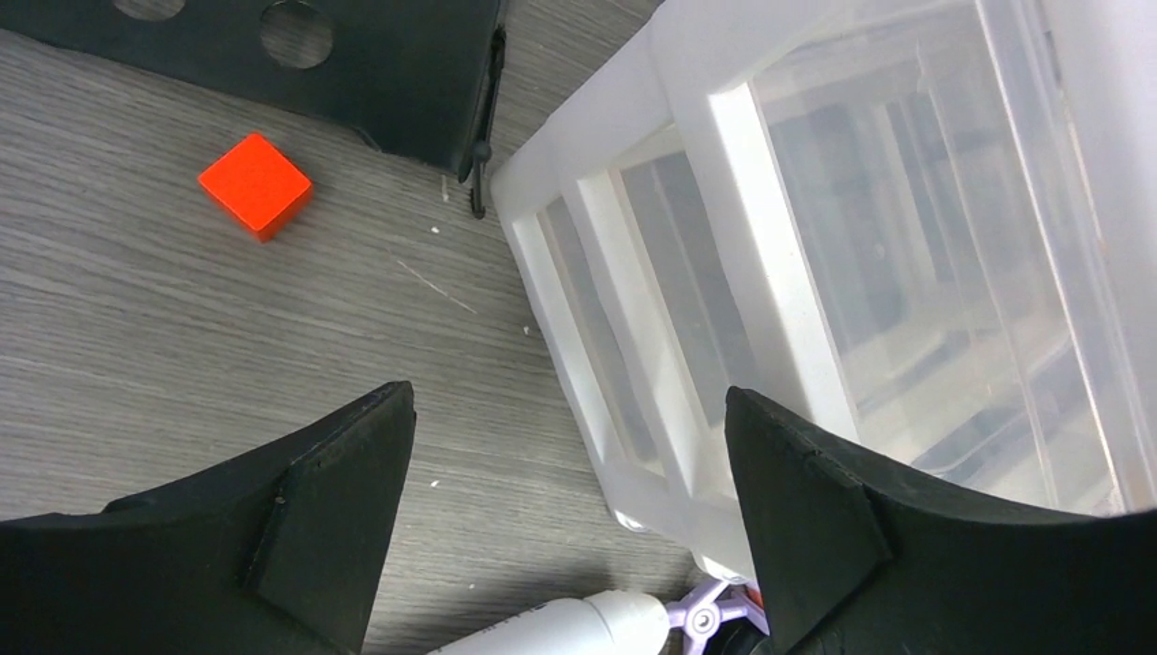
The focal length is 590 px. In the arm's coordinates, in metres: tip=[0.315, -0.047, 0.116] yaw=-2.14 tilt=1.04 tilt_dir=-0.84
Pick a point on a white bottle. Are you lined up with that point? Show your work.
White bottle: at (613, 624)
Going straight down, the gripper lands at: (469, 398)
Error right in the image: about 0.052 m
Error up in the image: about -0.087 m
Image right, in the arm's axes = (cos(yaw), sin(yaw)) = (cos(-2.14), sin(-2.14)) = (-0.539, -0.842)
Image up, in the arm's axes = (-sin(yaw), cos(yaw)) = (0.842, -0.539)
Move = error right * image right + error up * image up = 0.052 * (-0.539, -0.842) + (-0.087) * (0.842, -0.539) = (-0.101, 0.003) m
New position = tip + move = (0.315, -0.047) + (-0.101, 0.003) = (0.214, -0.044) m
Length of the move = sqrt((-0.101)^2 + 0.003^2) = 0.101 m
Lined up (within 0.02 m)? 0.101 >= 0.02, so no
